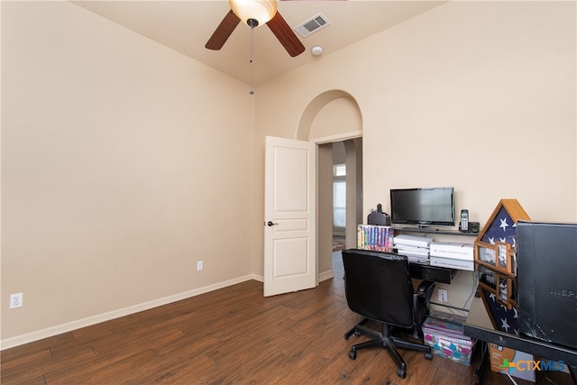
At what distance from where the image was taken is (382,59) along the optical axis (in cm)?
307

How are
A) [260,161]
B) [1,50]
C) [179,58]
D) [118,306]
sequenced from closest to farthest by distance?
[1,50]
[118,306]
[179,58]
[260,161]

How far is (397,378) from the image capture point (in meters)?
1.84

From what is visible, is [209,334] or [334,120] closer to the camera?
[209,334]

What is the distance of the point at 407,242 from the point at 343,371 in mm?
1273

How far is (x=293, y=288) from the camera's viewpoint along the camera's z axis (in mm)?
3652

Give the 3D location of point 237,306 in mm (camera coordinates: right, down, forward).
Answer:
(-624, 1391, 3156)

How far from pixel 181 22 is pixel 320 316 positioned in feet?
11.9

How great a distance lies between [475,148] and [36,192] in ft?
13.6

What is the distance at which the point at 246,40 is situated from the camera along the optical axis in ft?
10.4

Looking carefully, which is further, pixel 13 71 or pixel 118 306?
pixel 118 306

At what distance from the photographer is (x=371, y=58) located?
3162 mm

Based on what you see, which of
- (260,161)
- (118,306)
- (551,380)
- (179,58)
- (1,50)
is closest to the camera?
(551,380)

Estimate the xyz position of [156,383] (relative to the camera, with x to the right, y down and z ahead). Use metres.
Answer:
(-0.93, 1.34, 1.81)

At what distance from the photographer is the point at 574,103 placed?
2027mm

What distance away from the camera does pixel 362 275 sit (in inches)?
79.0

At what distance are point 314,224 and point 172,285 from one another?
210 cm

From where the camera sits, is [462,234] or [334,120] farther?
[334,120]

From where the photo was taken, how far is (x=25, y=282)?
2.35 m

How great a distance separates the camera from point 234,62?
368 centimetres

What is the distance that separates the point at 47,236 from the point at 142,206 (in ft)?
2.90

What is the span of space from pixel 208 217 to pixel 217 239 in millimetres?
364

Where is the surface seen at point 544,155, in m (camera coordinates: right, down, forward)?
(2.12, -0.31, 2.14)
